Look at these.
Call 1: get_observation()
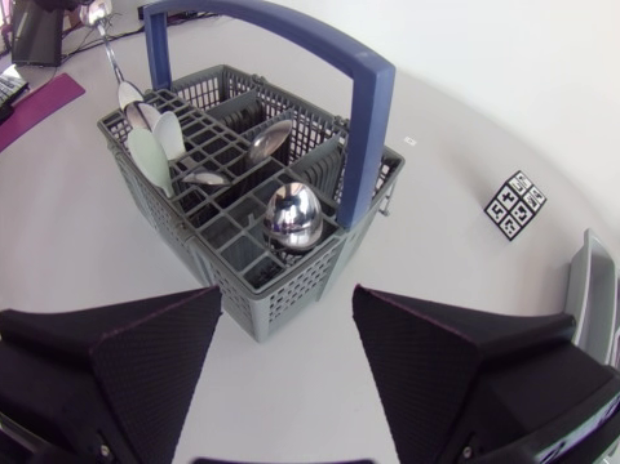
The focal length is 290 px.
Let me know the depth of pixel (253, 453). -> It's 0.178 meters away.
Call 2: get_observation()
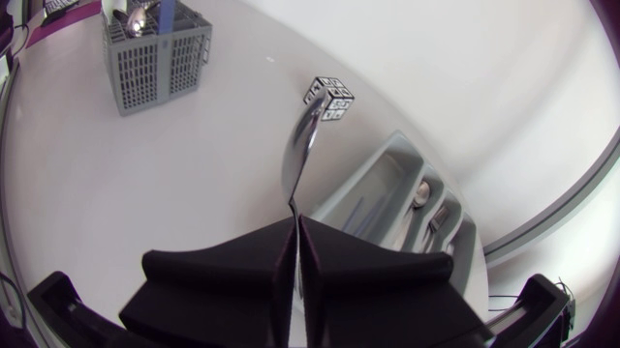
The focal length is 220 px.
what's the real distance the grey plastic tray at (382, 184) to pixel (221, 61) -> 0.401 meters or so.
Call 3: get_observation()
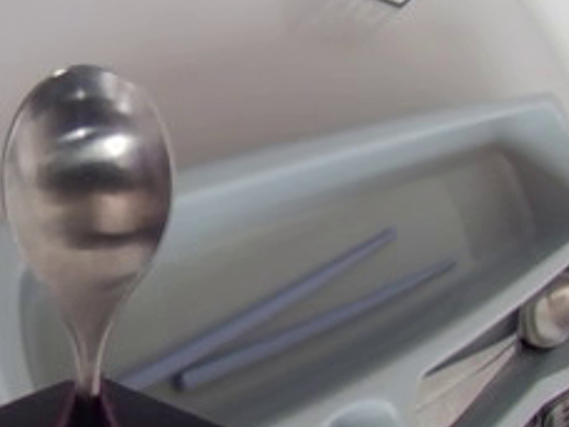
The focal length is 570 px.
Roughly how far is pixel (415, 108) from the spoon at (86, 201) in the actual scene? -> Best guess: 0.285 meters.
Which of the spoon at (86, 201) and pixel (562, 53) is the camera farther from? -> Pixel (562, 53) sits farther back.
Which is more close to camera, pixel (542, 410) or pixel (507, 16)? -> Pixel (542, 410), it seems.
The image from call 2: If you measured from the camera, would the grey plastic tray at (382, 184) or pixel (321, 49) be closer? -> The grey plastic tray at (382, 184) is closer to the camera.
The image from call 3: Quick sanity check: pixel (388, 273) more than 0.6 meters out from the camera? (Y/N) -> N
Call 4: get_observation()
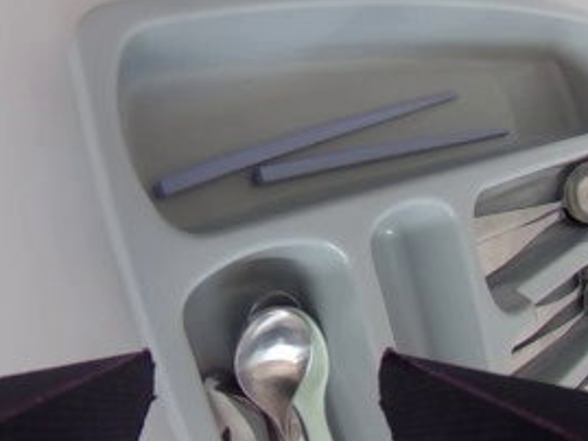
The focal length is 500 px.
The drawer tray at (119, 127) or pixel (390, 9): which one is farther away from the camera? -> Probably pixel (390, 9).
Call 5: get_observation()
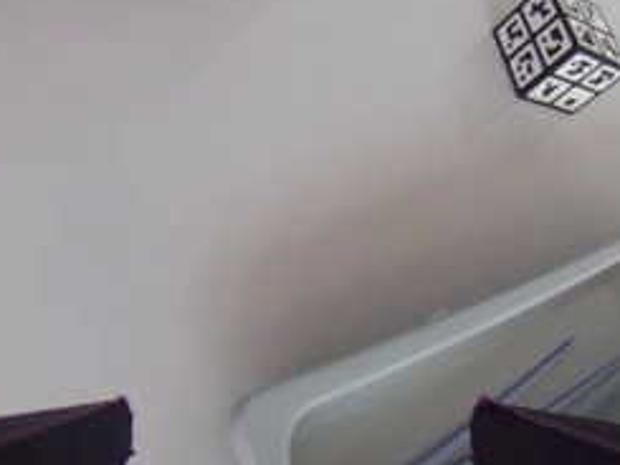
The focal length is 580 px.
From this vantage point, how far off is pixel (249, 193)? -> 0.242 meters or so.
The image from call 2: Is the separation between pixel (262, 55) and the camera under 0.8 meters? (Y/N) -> Y
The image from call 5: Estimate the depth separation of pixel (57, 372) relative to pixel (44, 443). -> I'd say 0.112 meters.
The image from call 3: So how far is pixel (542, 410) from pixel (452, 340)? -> approx 0.156 meters
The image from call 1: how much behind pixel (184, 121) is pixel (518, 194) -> That's about 0.099 meters.
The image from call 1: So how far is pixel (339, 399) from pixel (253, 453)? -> It's about 0.082 meters.
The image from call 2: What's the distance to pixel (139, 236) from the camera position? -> I'd estimate 0.174 meters.
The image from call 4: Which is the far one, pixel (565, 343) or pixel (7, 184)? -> Pixel (565, 343) is further.
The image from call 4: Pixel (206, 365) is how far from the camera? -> Close to 0.169 meters.
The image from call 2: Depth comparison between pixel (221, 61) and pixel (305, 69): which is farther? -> Pixel (305, 69) is more distant.
